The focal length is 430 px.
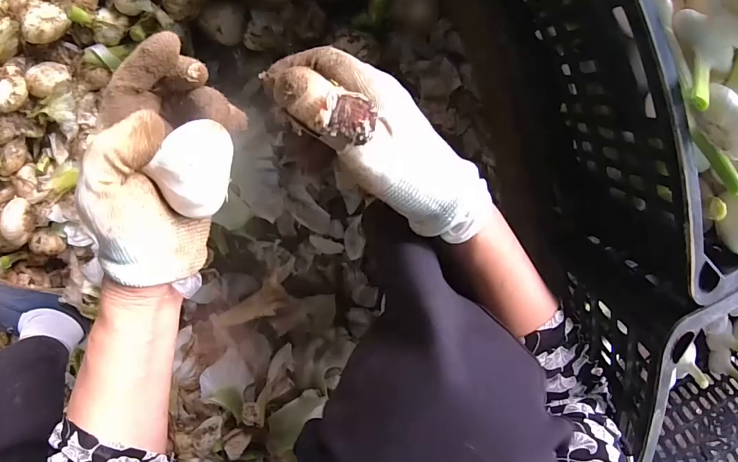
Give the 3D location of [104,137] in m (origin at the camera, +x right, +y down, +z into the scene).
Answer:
(-0.123, -0.050, 0.175)

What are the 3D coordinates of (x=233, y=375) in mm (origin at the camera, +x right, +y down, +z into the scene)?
(-159, 173, 472)

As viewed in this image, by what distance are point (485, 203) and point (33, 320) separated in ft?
1.69

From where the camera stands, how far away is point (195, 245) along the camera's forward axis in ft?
0.76

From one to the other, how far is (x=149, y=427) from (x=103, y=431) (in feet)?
0.12

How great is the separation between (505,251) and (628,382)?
17.4 centimetres

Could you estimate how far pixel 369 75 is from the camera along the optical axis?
23.0 cm

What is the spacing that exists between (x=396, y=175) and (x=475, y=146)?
0.989 ft

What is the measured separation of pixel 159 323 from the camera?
9.03 inches

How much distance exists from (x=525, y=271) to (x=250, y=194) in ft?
0.97

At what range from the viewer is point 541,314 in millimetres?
269

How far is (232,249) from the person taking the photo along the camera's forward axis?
19.69 inches

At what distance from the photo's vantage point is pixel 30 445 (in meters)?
0.24

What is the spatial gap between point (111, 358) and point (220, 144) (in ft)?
0.46

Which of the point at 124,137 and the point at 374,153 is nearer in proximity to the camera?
the point at 124,137

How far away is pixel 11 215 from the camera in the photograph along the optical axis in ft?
1.25

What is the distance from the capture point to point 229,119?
0.747ft

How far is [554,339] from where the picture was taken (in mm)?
272

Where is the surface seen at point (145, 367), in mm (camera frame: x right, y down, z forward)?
(-133, 81, 224)
